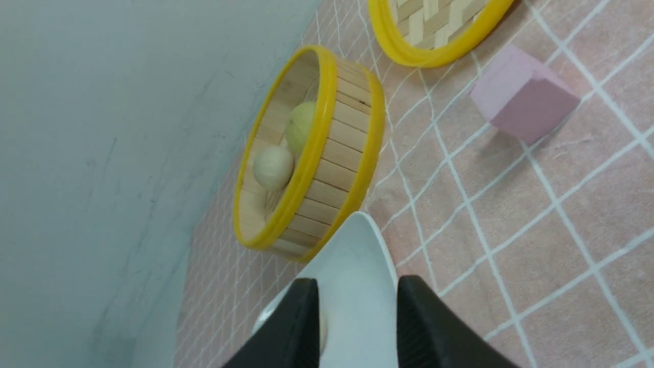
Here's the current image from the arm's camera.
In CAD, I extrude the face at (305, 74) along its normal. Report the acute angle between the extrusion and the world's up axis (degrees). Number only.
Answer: 77
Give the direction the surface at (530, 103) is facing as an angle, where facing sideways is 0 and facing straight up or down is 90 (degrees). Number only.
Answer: 2
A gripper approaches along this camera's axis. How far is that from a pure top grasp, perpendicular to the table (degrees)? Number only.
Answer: 67
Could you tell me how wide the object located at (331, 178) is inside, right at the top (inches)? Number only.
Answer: 8.4
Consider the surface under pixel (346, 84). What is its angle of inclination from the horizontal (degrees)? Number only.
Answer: 87
